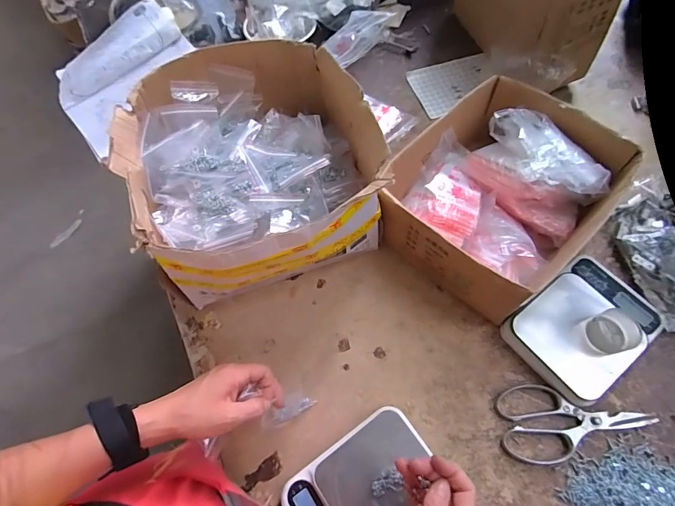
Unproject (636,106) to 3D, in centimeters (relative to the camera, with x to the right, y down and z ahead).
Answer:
(59.8, -29.2, 76.6)

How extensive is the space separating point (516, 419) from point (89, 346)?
1955 mm

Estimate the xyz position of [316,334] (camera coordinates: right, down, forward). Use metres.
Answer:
(-0.033, 0.126, 0.594)

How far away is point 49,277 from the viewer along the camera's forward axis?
1921 mm

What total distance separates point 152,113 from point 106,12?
28.90 inches

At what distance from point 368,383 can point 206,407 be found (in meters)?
0.24

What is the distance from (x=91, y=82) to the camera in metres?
0.85

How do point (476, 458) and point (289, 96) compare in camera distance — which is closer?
point (476, 458)

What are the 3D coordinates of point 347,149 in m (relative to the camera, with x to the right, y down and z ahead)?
(0.016, -0.166, 0.619)

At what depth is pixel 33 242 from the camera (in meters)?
2.01

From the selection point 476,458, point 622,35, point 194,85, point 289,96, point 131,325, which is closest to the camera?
point 476,458

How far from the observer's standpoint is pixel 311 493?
1.591 ft

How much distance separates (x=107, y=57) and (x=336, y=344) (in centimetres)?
84.2

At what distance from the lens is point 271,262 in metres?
0.47

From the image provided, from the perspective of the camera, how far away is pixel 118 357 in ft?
6.06

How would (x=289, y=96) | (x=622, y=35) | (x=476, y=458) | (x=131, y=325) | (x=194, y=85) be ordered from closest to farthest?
(x=476, y=458) < (x=194, y=85) < (x=289, y=96) < (x=622, y=35) < (x=131, y=325)

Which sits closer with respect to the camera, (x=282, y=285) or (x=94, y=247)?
(x=282, y=285)

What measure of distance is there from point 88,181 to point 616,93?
247.5 cm

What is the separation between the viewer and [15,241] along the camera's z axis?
2003mm

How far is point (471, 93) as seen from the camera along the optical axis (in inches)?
24.72

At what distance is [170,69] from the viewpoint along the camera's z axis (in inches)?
21.69

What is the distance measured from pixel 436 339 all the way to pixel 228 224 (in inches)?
13.60
